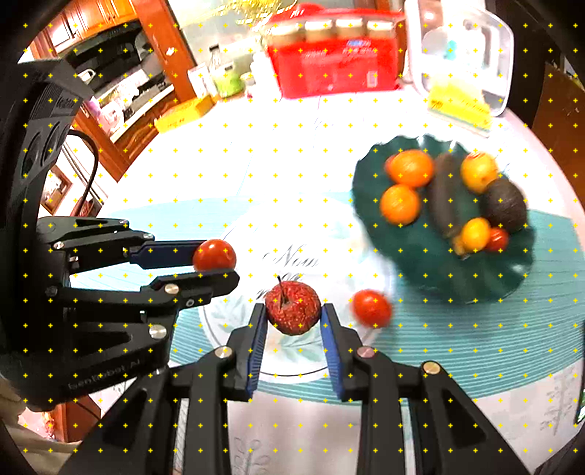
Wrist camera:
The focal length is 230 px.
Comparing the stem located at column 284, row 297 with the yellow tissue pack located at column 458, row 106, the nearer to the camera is the stem.
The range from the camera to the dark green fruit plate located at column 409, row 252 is 0.189 m.
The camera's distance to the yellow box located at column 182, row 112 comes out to 0.501 m.
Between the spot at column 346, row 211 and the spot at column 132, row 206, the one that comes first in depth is the spot at column 346, row 211.
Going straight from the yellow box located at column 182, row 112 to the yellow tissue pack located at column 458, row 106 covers 0.685 m.
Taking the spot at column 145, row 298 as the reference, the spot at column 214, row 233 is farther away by 0.194 m.
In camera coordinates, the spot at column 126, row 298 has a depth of 0.070 m.
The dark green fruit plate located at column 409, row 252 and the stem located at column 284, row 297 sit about 0.141 m from each other.
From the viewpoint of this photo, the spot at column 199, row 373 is 0.061 m away.
